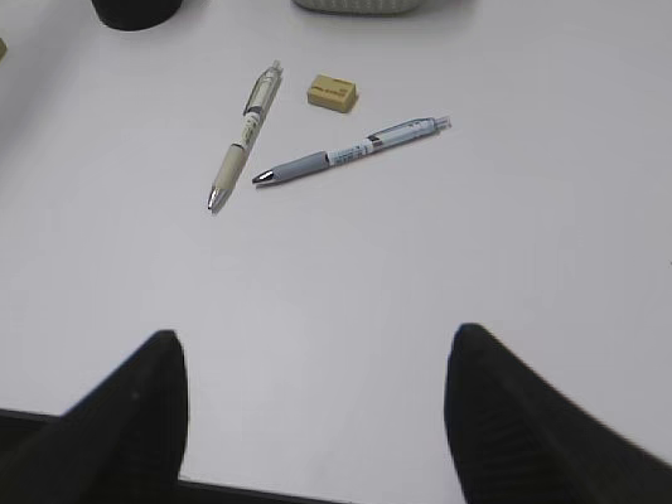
Prompt: How much distance separates the camera from the eraser at (330, 91), in inches? Number only.
Response: 17.7

Prompt: Estimate the distance from the camera to point (542, 0). Report lengths in inches. Number only.
Response: 19.7

Prompt: Point (78, 194) or point (59, 503): which one is farther away from the camera?
Response: point (78, 194)

Prompt: Which is nearer in depth, point (351, 471) or point (589, 279)?
Response: point (351, 471)

Prompt: What's the distance from my viewpoint to point (337, 357), in inches? Number only.
Response: 13.7

Prompt: Point (288, 165) is how far from the camera, in inches? Number only.
Response: 16.4

Prompt: Let me check the distance from point (351, 471) to the eraser at (330, 91). Report lengths in inches. Number only.
Response: 10.4

